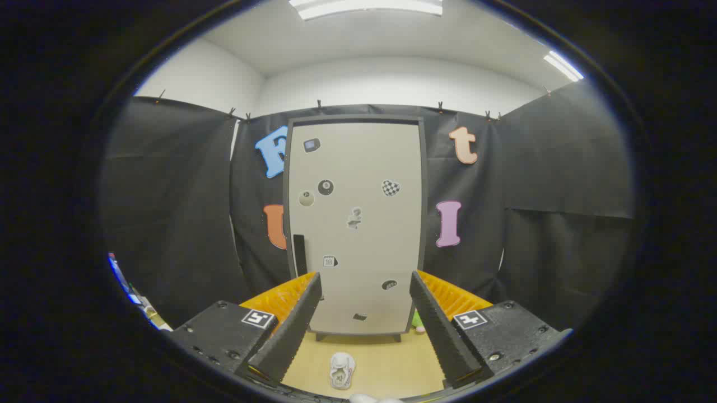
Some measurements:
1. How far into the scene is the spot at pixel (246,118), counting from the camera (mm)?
Maybe 999 mm.
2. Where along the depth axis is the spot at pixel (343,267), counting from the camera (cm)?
46.8 cm, roughly.
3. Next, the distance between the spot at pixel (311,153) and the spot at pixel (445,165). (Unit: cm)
approx 80.3 cm
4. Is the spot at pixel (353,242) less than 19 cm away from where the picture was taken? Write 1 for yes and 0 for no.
0
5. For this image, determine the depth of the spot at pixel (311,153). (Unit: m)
I'd estimate 0.447 m.
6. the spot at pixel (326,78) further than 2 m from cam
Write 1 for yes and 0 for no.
0
